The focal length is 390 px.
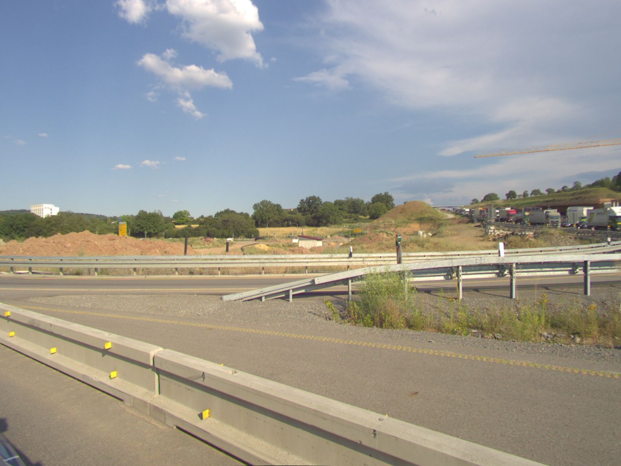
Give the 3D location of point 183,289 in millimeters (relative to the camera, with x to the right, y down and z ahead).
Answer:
(-3981, 1702, 11846)

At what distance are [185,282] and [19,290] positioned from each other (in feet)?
17.0

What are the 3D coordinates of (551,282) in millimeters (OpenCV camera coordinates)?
(7260, 1460, 12214)

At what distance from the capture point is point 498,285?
1171cm

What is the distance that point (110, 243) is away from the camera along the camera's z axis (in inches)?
2022

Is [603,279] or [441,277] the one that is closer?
[441,277]

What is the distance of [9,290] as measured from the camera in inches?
450

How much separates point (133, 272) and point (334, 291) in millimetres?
13719

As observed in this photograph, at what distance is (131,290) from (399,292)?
817cm

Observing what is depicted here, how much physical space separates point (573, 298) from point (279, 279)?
32.4 feet

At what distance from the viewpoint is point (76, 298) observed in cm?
957

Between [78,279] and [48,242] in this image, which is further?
[48,242]

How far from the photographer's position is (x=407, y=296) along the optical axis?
313 inches

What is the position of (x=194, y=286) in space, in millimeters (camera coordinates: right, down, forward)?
(-4064, 1789, 13249)

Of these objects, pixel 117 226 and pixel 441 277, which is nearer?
pixel 441 277

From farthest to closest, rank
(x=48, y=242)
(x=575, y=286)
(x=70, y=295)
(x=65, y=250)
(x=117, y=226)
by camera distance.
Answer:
(x=117, y=226) > (x=48, y=242) > (x=65, y=250) > (x=575, y=286) > (x=70, y=295)

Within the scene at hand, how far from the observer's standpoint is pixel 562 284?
37.8 feet

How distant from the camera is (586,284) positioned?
1133 cm

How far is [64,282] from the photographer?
14925mm

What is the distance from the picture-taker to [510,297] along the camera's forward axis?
32.1ft

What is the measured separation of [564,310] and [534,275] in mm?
1695

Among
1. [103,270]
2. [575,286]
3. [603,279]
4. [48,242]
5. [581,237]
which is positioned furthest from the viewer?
[581,237]

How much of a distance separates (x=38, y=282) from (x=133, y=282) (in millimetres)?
3967
